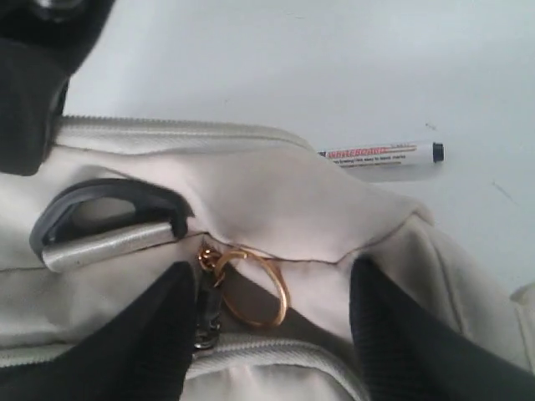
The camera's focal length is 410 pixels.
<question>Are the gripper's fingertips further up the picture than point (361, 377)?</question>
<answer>yes</answer>
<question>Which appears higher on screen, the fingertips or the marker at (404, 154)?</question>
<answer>the marker at (404, 154)</answer>
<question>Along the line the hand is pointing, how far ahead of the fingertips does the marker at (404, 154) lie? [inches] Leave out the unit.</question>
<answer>6.7</answer>
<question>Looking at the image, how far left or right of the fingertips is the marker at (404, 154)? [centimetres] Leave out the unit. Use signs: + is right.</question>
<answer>9.2</answer>
